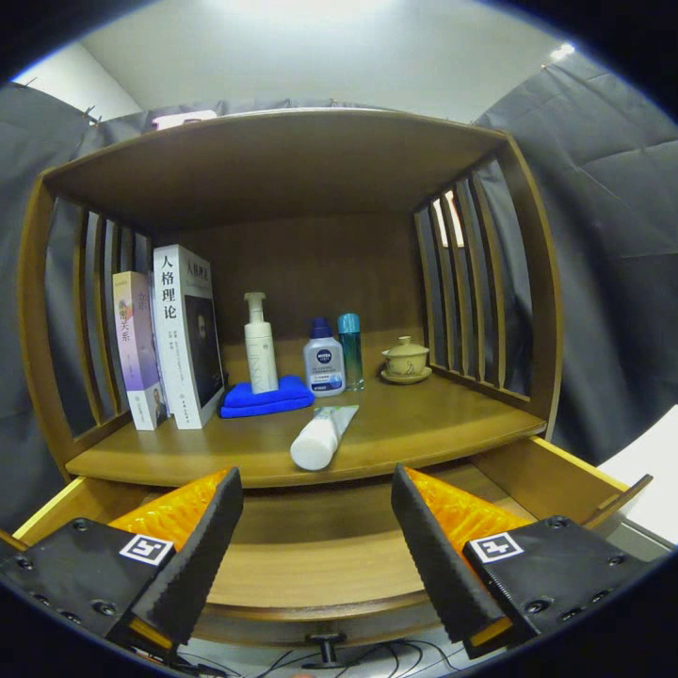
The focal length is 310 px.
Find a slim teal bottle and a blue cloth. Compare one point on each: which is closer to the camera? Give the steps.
Slim teal bottle: at (349, 321), depth ≈ 48.1 cm
Blue cloth: at (245, 403), depth ≈ 40.6 cm
Compare the depths: 40.6 < 48.1
Answer: blue cloth
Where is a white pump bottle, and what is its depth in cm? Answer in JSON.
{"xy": [258, 330], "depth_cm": 46.2}
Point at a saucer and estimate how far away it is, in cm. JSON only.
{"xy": [425, 373], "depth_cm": 49.6}
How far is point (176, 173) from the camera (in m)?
0.30
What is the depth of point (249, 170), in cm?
33.5
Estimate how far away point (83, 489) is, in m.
0.22
